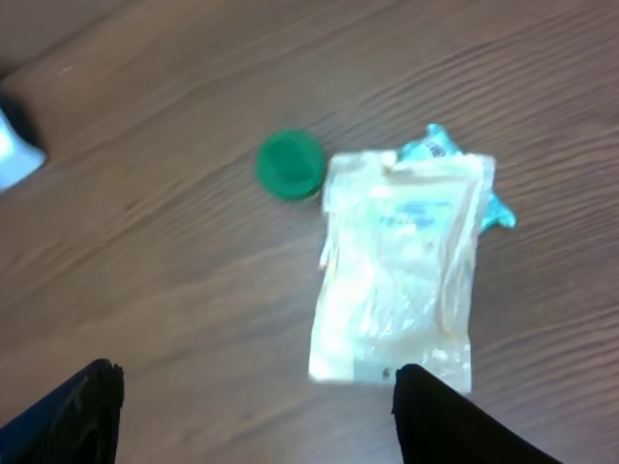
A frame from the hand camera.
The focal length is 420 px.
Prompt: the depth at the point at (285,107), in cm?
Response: About 48.4 centimetres from the camera.

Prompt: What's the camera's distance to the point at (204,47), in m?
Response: Close to 0.509 metres.

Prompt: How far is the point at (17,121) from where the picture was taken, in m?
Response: 0.528 metres or so.

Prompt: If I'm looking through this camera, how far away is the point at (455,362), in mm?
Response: Maybe 405 millimetres.

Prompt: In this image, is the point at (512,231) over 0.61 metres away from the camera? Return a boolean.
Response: False

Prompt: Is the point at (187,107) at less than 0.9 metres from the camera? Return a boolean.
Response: True

